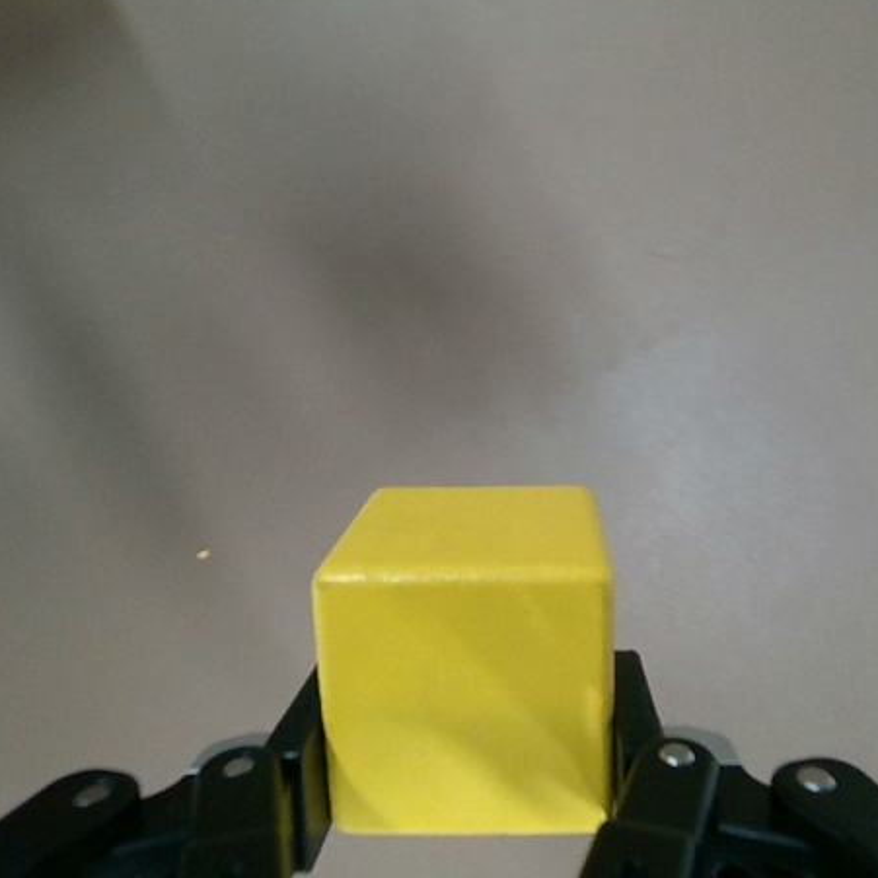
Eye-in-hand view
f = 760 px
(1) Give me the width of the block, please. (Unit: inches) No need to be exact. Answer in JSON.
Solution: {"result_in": 2}
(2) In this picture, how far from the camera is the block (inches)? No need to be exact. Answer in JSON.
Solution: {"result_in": 5}
